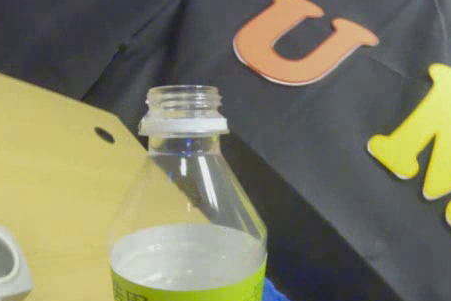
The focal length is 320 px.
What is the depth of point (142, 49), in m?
0.908
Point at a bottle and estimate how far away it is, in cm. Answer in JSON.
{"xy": [187, 228], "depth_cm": 10.6}
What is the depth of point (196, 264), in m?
0.103
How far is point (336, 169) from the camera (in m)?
0.550
